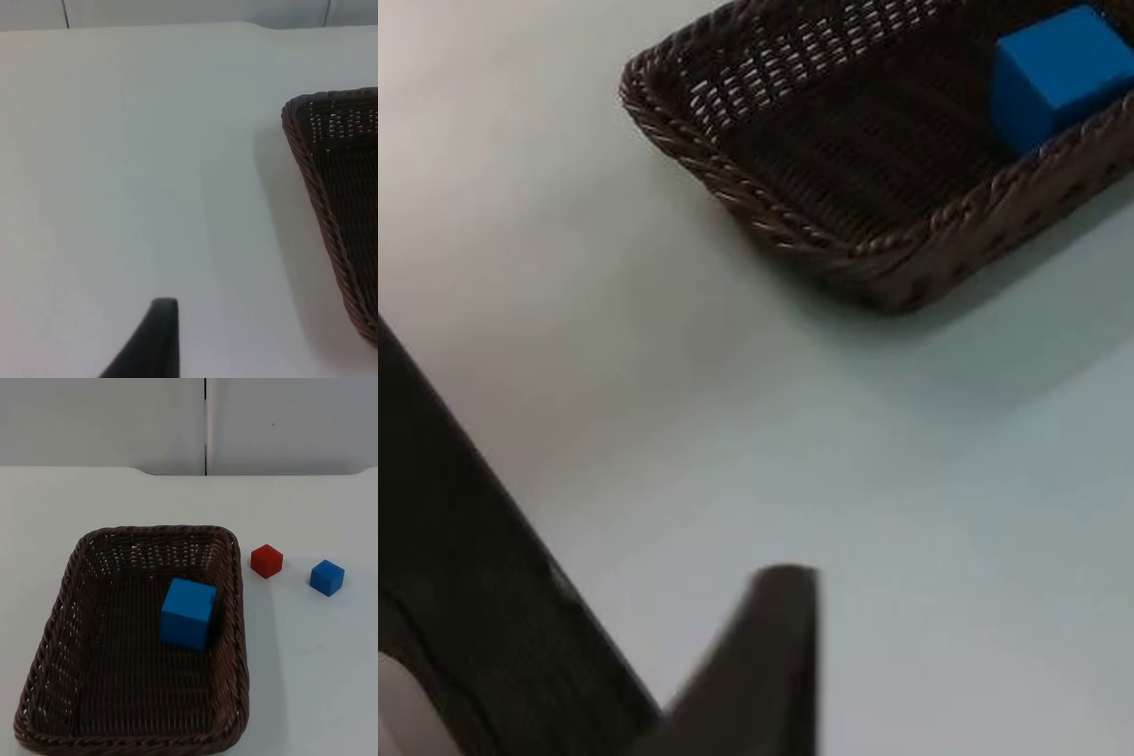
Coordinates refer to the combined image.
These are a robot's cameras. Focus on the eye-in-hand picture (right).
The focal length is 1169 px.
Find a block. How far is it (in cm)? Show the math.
Location: (1063, 70)
Endpoints: (990, 114), (1115, 32)
Span in the image = sqrt((1115 - 990)^2 + (114 - 32)^2) = 149 px
True span: about 6.8 cm
Depth = focal length * true span / span in the image = 1169 * 6.8 / 149 = 53.4 cm
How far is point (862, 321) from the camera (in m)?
0.512
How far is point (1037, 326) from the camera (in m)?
0.506
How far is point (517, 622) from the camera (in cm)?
130.1
